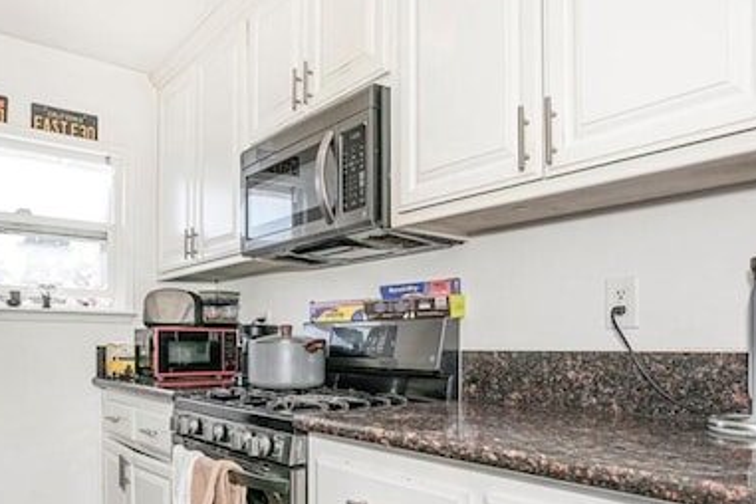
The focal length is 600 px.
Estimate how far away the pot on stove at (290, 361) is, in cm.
211.3
